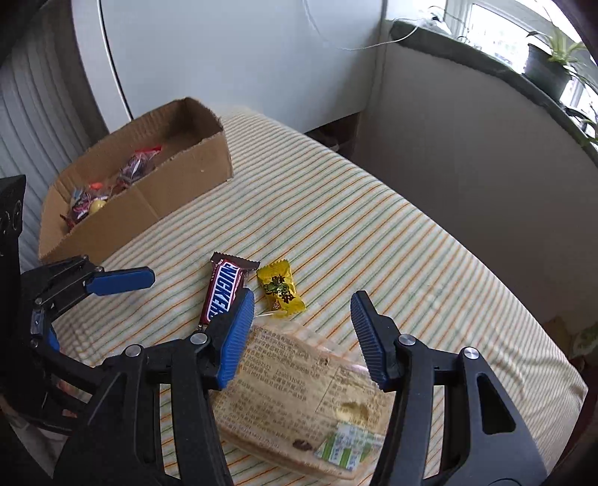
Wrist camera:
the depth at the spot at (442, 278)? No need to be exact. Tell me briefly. Roughly 18 centimeters from the viewpoint.
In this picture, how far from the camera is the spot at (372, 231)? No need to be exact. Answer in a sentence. It's about 21 centimeters away.
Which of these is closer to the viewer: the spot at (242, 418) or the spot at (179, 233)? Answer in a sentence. The closer one is the spot at (242, 418).
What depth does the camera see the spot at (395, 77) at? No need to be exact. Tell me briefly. Looks like 48 centimeters.
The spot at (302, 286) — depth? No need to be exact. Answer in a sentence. It's roughly 18 centimeters from the lens.
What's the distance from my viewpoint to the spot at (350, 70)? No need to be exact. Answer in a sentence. It's 47 centimeters away.
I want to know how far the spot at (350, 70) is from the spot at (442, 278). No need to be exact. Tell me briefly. Straight line: 55 centimeters.
